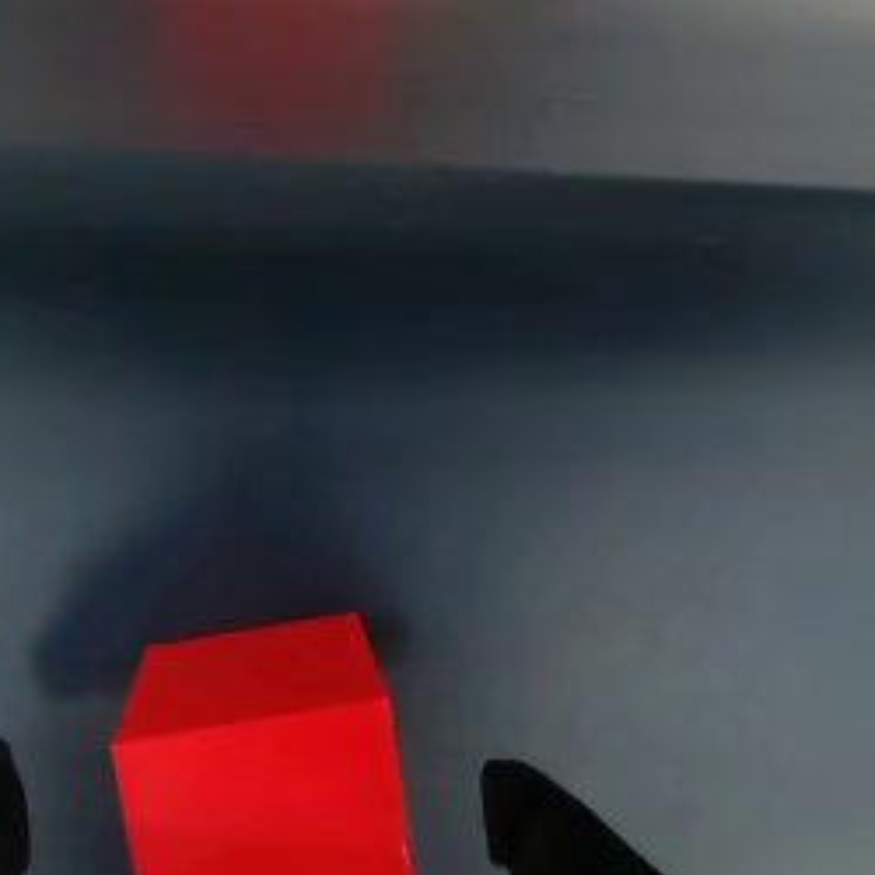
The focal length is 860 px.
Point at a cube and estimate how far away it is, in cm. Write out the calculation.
Location: (260, 813)
Endpoints: (123, 829), (400, 783)
Size in pixels = sqrt((400 - 123)^2 + (829 - 783)^2) = 281 px
Actual size: about 3.3 cm
Depth = focal length * actual size / size in pixels = 860 * 3.3 / 281 = 10.1 cm
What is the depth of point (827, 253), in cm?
13.5
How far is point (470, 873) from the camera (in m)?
0.139
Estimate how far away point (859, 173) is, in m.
0.135
